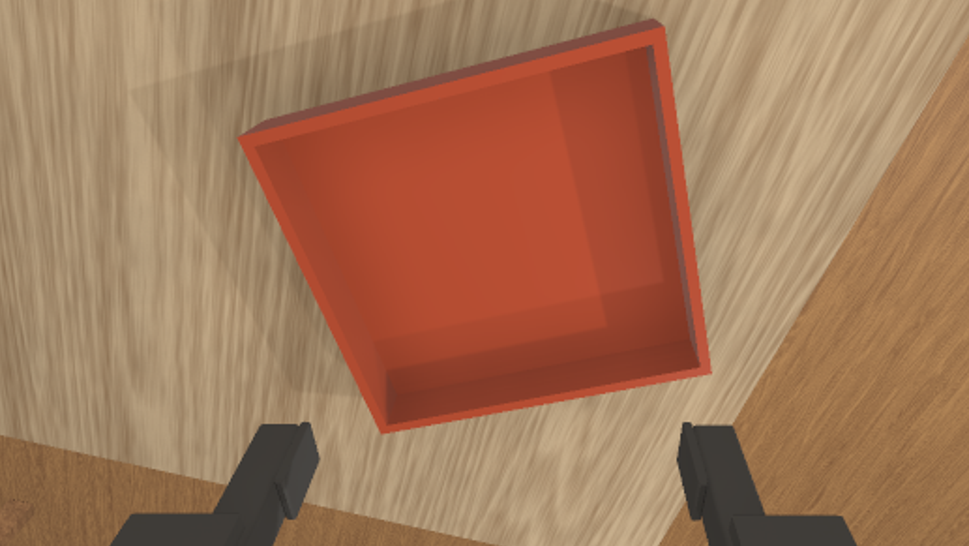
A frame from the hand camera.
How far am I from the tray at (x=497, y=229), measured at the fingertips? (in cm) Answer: 20 cm
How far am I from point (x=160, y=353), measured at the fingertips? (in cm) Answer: 31 cm
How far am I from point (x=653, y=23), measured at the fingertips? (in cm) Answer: 20 cm
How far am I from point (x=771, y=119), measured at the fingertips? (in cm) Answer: 23 cm
